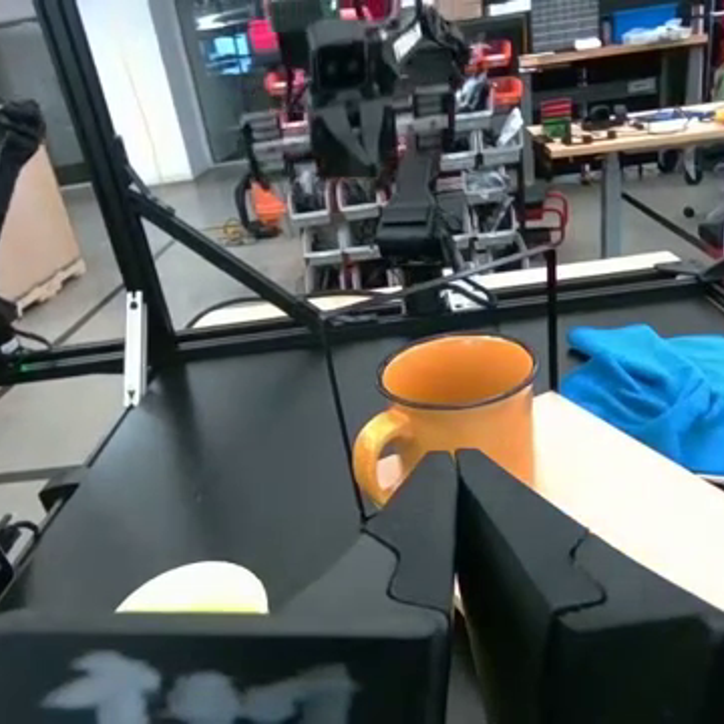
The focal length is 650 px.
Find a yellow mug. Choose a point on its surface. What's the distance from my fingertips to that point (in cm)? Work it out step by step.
Where the fingertips would meet: pixel (455, 474), depth ≈ 10.9 cm
Yellow mug: pixel (457, 381), depth ≈ 47.2 cm
Ahead = object depth - fingertip depth = 47.2 - 10.9 = 36.3 cm
Right of the fingertips ≈ 3.7 cm
Down from the fingertips ≈ -0.6 cm
Distance = sqrt(ahead^2 + right^2 + down^2) = sqrt(36.3^2 + 3.7^2 + (-0.6)^2) = 36.5 cm
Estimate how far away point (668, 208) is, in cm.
330.7
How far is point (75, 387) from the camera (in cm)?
284.7
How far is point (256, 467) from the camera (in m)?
0.617
